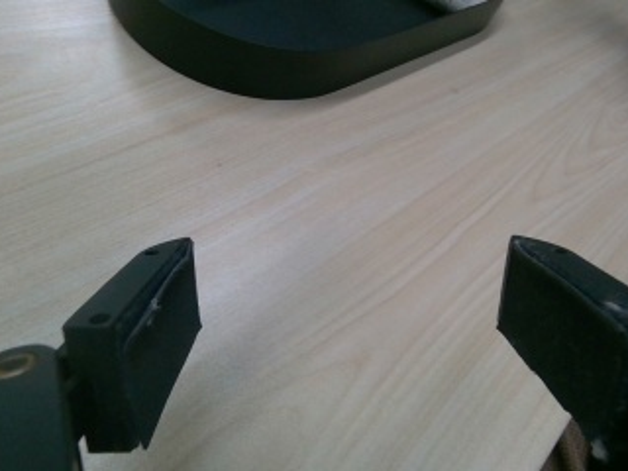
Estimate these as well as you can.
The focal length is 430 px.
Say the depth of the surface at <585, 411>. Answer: 75 millimeters
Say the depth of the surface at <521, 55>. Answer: 309 millimeters
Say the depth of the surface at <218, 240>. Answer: 162 millimeters
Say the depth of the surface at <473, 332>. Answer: 176 millimeters
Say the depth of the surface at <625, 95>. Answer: 328 millimeters
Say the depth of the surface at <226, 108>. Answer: 197 millimeters
